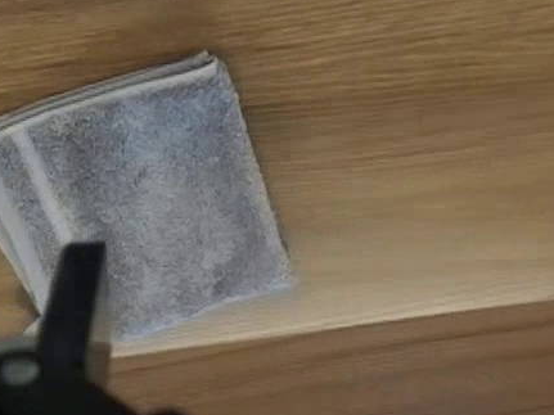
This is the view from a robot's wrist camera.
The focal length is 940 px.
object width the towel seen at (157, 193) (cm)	17.8
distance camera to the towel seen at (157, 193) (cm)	58.5
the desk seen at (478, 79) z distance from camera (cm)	59.4
